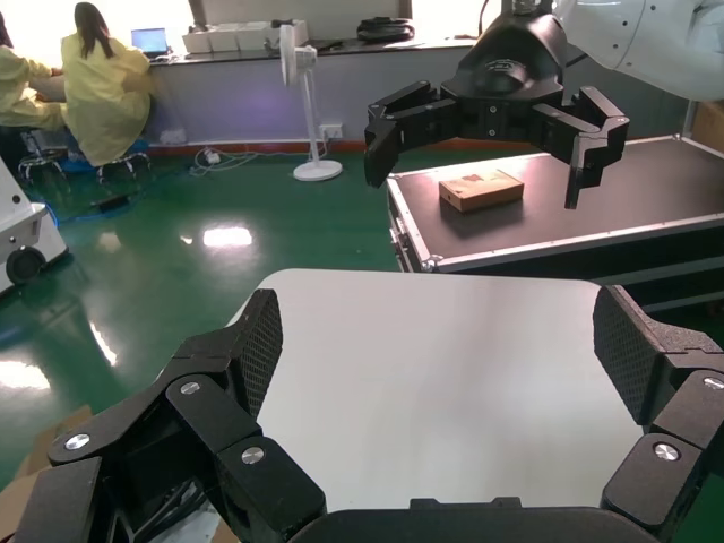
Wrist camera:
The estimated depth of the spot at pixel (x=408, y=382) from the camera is 0.64 m.
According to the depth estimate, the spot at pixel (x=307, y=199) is 3.26 m from the camera.
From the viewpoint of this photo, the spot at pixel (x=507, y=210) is 1.56 m away.
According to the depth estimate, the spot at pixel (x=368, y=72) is 3.48 m from the camera.
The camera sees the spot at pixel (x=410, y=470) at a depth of 0.52 m.
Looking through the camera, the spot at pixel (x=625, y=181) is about 1.69 m away.
